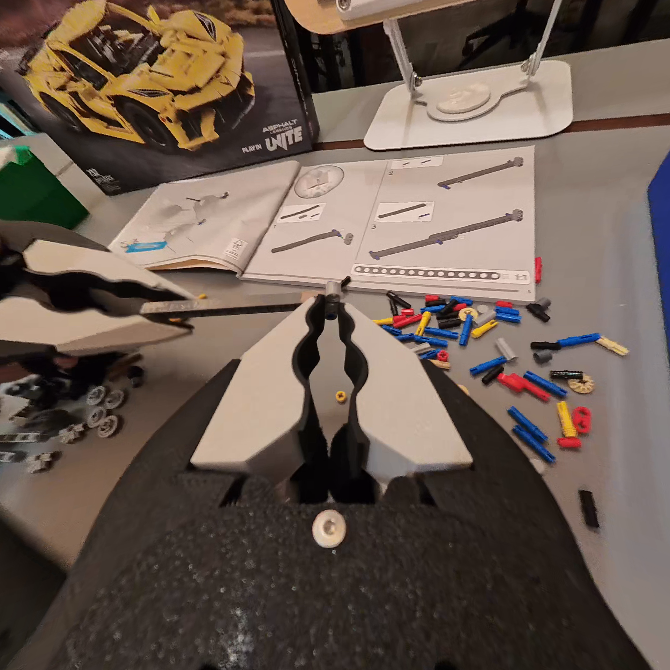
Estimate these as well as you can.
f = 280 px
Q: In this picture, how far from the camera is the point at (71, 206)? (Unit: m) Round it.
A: Somewhere near 0.46 m.
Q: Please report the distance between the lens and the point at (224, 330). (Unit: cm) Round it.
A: It's about 27 cm away.
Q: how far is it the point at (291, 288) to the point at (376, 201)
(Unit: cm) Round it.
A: Close to 13 cm.
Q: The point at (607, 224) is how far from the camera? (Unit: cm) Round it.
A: The depth is 23 cm.
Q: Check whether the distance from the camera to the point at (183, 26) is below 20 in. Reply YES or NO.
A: YES.
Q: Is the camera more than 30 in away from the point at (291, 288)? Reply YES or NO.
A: NO.
